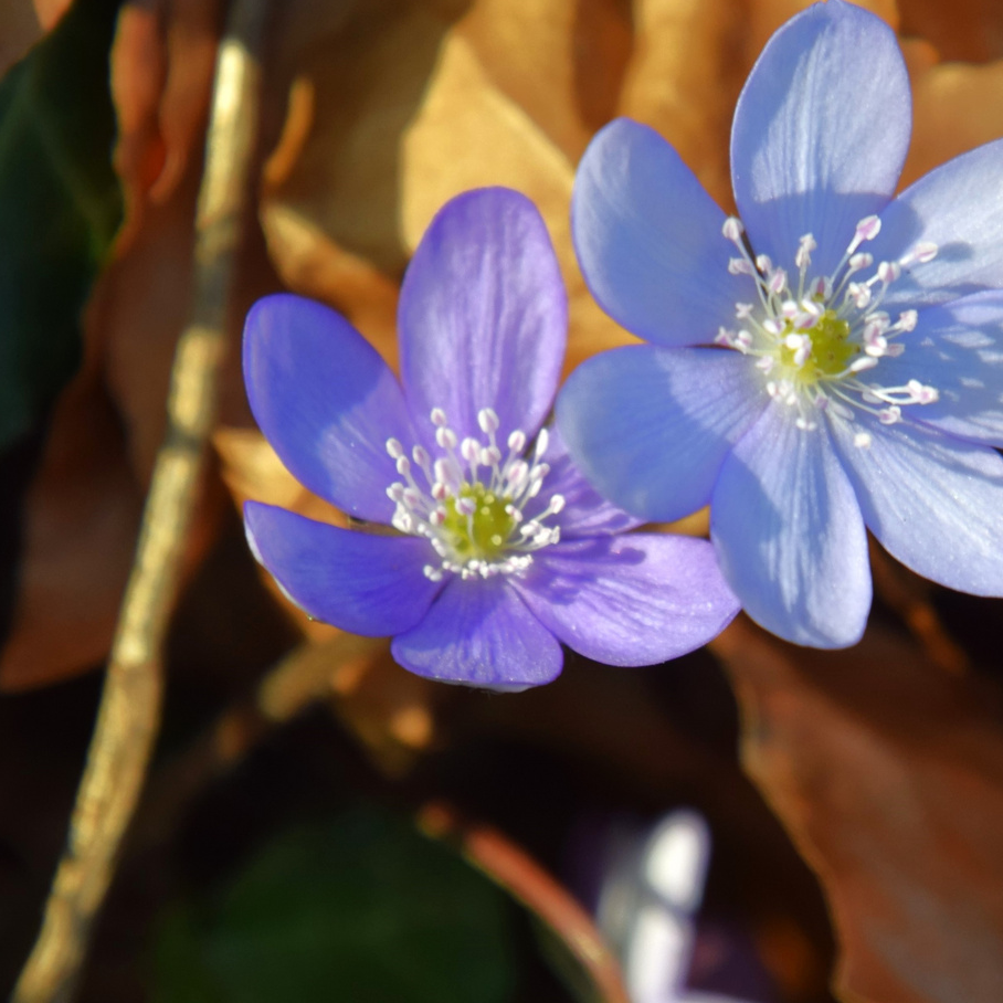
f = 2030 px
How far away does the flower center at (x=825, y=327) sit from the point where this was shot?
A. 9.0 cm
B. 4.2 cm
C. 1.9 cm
A
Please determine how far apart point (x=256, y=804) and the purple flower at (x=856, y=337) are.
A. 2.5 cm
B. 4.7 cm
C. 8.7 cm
B
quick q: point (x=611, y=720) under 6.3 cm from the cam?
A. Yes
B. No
B
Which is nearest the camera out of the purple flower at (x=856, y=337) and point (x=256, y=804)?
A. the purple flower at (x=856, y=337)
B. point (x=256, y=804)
A
